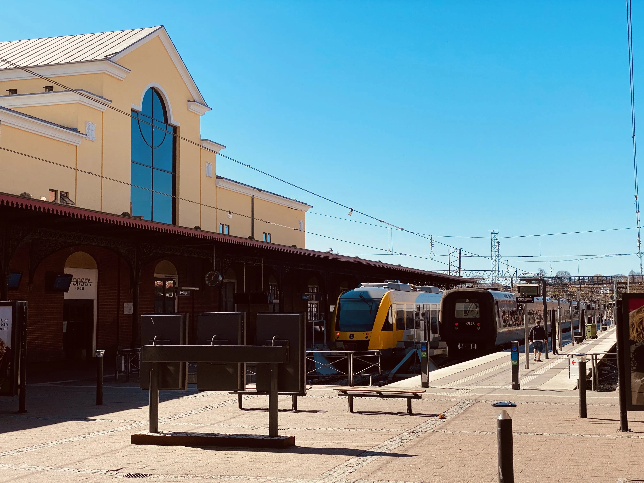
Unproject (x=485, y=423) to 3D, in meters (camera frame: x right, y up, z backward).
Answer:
(2.31, -2.57, -10.00)

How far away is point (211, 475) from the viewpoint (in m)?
6.86

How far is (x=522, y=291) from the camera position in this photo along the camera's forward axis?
21.3 meters

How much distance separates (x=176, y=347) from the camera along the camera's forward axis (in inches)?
338

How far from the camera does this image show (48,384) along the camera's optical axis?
1761 cm

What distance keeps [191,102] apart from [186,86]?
0.97 m

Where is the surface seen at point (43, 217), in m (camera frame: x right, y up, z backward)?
(-7.51, 0.66, -19.12)

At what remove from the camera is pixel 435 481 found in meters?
6.48

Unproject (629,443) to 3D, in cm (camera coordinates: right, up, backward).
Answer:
(360, -237, -829)

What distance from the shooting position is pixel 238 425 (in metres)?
10.2

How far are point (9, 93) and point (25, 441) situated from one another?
27.4 metres

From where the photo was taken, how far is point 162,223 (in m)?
22.4

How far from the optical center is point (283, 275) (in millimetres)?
34469

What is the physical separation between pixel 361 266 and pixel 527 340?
19.3 metres

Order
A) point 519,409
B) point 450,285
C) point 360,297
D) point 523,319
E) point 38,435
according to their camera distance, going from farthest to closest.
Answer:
point 450,285 > point 523,319 > point 360,297 > point 519,409 > point 38,435

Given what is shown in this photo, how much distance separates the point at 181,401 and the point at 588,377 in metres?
13.3

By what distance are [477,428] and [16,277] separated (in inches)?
706

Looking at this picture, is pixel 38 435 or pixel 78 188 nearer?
pixel 38 435

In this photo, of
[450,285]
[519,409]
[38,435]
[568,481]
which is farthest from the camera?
[450,285]

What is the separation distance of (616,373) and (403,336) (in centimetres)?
890

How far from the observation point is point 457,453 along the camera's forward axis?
25.7 feet

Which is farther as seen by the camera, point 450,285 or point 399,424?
point 450,285

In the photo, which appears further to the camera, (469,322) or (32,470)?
(469,322)
